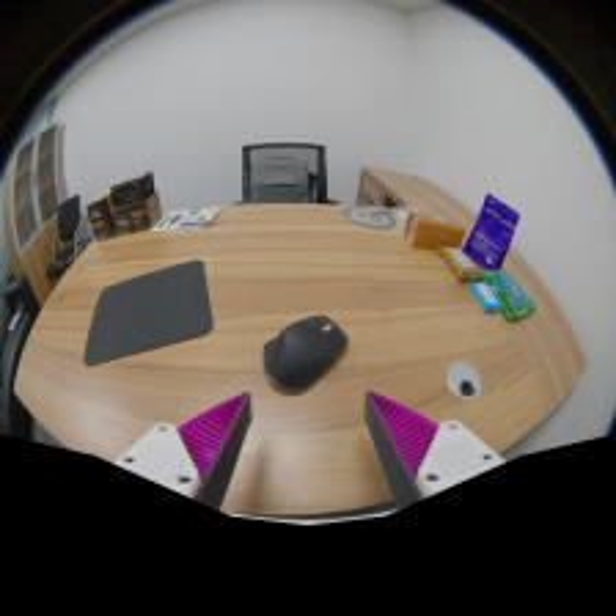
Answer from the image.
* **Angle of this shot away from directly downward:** 45°
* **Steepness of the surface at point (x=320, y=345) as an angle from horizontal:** 36°
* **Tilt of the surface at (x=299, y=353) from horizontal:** 29°
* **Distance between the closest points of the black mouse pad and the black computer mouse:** 95 mm
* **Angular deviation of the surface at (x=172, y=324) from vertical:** 89°
